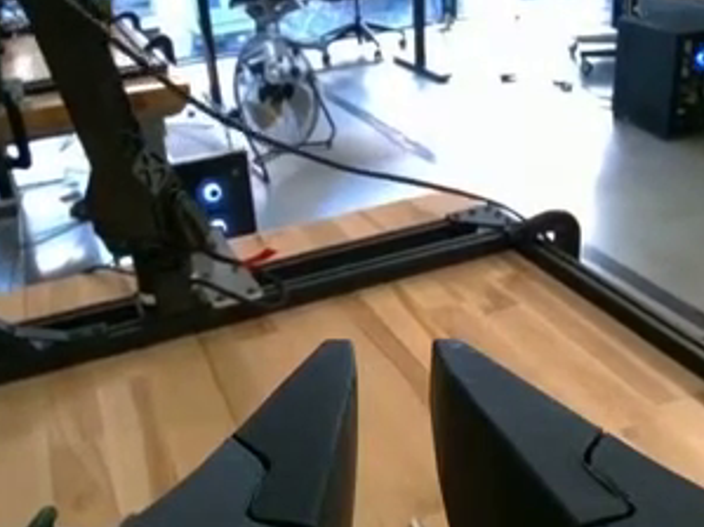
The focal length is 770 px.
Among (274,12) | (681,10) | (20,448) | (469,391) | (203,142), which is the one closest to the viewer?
(469,391)

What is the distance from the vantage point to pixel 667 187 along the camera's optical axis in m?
3.014

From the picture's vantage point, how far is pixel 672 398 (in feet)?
1.953

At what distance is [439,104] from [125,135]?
3.766m

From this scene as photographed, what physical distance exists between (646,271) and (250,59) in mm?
2088

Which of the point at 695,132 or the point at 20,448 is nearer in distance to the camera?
the point at 20,448

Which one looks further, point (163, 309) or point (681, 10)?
point (681, 10)

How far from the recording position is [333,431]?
0.078m

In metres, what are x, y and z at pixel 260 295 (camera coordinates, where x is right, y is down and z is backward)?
(-0.089, 0.030, -0.741)

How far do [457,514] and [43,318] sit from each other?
710mm

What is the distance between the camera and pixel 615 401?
1.959 feet

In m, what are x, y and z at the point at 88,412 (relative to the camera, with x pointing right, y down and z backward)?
(-0.218, 0.123, -0.629)

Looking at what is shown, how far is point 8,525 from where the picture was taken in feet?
1.713

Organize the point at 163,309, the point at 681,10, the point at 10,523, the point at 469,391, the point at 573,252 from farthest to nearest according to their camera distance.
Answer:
the point at 681,10 → the point at 573,252 → the point at 163,309 → the point at 10,523 → the point at 469,391

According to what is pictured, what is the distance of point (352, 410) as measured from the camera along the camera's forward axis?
3.83 inches

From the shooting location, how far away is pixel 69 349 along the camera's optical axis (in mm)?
683

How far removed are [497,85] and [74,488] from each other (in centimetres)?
418.9

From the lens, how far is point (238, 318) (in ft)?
2.429

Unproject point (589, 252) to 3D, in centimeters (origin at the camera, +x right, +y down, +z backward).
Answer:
(79.3, -3.7, -258.3)

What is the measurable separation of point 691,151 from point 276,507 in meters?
3.610

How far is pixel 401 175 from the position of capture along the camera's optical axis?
131.26 inches

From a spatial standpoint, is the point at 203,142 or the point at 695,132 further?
the point at 695,132

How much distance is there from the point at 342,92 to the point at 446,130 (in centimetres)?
99.4
